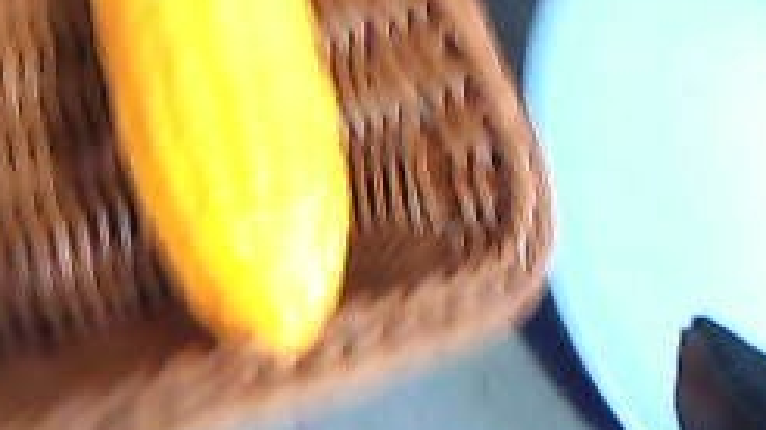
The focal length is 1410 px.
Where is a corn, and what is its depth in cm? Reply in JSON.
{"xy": [228, 113], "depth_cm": 27.4}
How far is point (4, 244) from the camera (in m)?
0.313
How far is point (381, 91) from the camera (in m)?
0.330
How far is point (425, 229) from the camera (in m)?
0.320
